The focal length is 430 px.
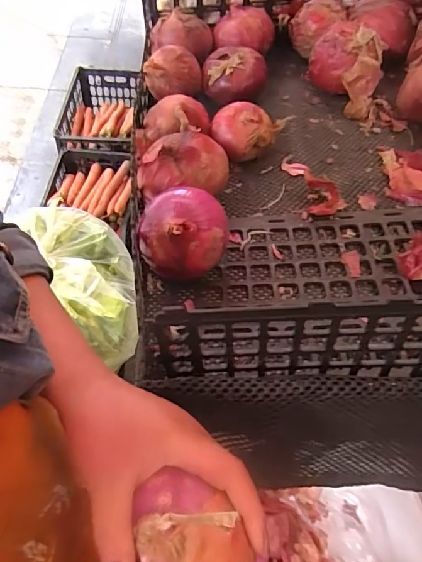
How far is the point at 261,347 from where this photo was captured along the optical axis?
13.65 inches

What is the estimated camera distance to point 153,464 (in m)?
0.263

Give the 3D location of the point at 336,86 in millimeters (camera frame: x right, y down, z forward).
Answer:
(185, -287, 616)

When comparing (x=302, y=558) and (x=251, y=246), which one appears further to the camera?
(x=302, y=558)

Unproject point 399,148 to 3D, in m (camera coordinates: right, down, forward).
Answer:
(0.247, -0.176, 0.564)

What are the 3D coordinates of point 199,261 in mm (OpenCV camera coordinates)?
(-11, -20, 413)

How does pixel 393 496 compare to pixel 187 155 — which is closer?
pixel 187 155

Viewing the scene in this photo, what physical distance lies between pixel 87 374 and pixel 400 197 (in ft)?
1.343

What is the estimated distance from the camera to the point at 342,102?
629mm

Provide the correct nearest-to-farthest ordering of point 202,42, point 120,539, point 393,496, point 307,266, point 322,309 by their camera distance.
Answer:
point 120,539
point 322,309
point 307,266
point 202,42
point 393,496

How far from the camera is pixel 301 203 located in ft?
1.693

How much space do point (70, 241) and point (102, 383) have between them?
80.7 centimetres

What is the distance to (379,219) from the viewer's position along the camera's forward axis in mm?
494

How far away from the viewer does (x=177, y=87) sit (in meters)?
0.585

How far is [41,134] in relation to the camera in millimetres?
2162

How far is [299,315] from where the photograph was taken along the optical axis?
1.008 feet

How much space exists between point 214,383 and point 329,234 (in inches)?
9.52

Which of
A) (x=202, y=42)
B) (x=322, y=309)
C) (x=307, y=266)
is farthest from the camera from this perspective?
(x=202, y=42)

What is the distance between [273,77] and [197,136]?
273mm

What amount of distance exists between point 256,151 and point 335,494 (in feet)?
2.856

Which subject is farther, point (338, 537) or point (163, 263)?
point (338, 537)

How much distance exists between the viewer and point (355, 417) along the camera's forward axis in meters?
0.382

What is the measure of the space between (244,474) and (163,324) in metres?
0.108
